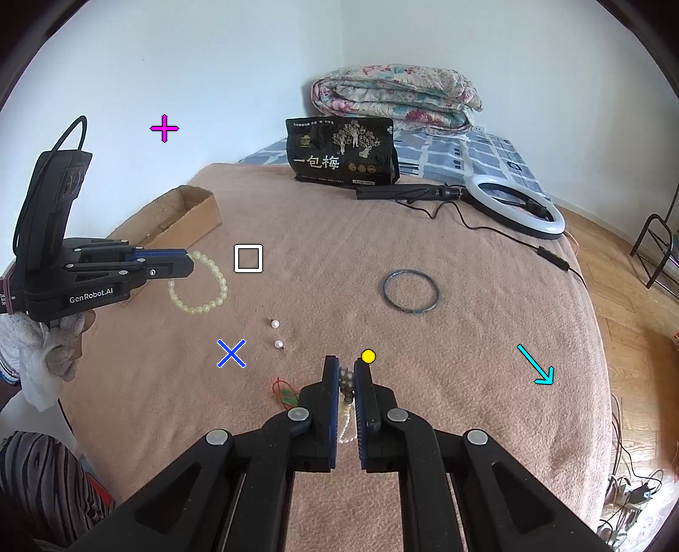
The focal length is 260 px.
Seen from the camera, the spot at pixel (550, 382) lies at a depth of 211 millimetres.
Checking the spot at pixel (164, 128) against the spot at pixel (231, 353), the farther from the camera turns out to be the spot at pixel (164, 128).
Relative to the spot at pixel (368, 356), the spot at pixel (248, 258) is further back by 114 millimetres.
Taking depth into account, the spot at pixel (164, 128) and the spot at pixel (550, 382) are 934 millimetres apart.
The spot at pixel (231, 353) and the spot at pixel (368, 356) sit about 148 millimetres from each other.
